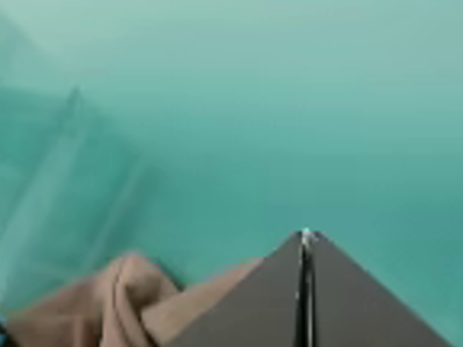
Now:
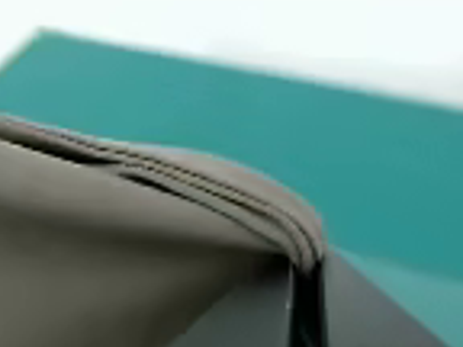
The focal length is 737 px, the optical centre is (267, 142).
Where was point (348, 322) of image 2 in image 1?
on the gripper
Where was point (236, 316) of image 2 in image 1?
on the gripper
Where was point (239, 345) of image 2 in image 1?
on the gripper
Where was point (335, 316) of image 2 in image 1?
on the gripper
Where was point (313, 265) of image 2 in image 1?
on the gripper
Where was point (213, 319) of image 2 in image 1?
on the gripper
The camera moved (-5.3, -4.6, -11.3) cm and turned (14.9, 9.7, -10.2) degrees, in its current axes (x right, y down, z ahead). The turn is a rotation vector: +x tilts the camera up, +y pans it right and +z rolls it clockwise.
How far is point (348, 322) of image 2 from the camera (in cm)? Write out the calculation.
In image 1: it moves with the camera, so can't triangulate
Depth ≈ 11.8 cm
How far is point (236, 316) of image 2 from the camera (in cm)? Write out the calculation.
In image 1: it moves with the camera, so can't triangulate
Depth ≈ 12.1 cm
